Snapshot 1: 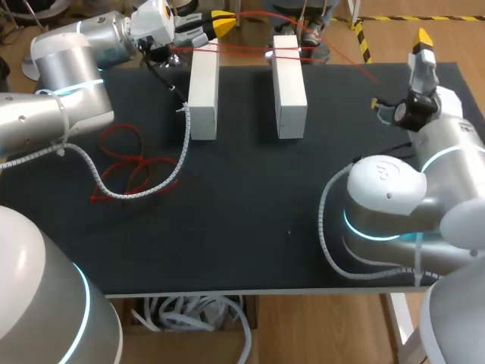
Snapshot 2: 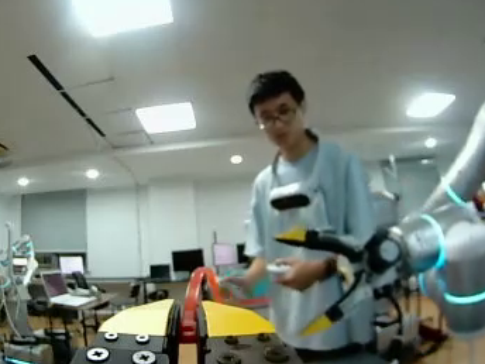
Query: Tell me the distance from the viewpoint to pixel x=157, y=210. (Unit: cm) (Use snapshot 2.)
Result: 477 cm
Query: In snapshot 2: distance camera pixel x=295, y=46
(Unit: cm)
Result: 233 cm
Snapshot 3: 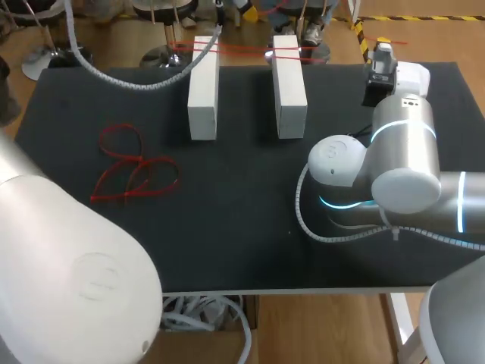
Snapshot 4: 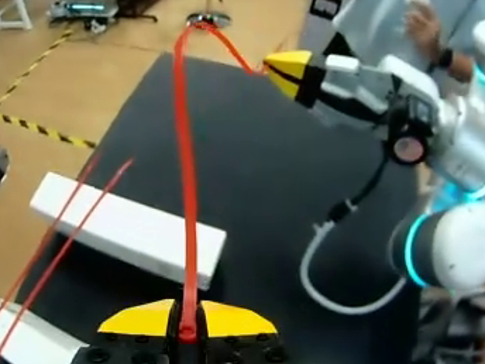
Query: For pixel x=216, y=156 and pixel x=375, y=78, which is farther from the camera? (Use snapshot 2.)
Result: pixel x=216, y=156
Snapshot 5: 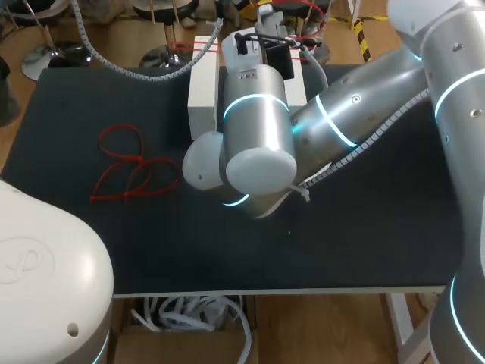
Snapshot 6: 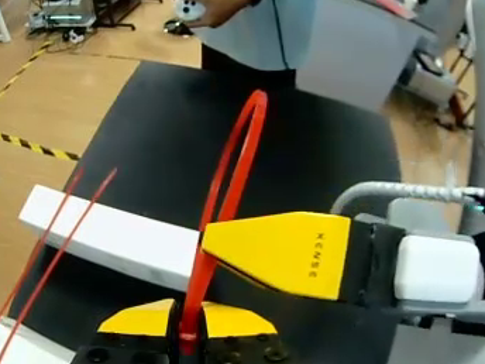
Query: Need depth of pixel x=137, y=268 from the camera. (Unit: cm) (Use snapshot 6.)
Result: 38 cm
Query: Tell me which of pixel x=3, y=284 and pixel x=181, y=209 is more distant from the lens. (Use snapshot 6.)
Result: pixel x=3, y=284
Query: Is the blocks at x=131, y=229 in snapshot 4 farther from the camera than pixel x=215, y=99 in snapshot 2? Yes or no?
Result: no
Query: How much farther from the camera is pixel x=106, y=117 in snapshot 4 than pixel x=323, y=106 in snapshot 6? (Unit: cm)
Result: 86 cm
